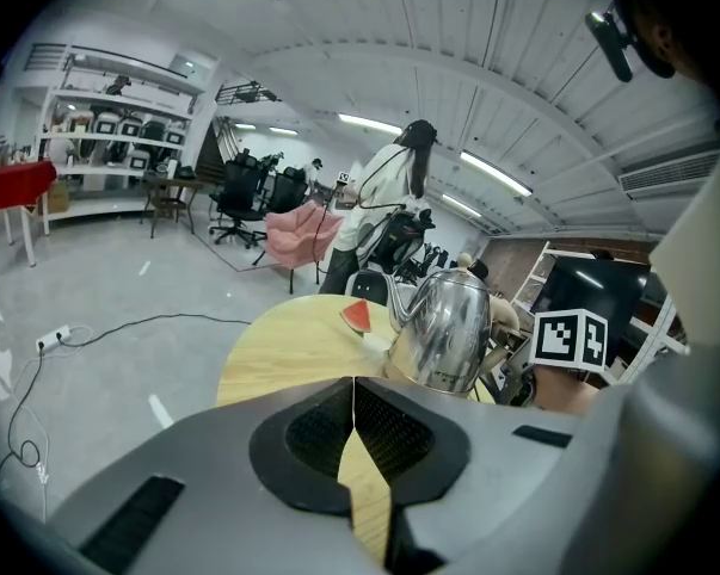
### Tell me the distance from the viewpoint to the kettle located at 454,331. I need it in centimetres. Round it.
About 21 centimetres

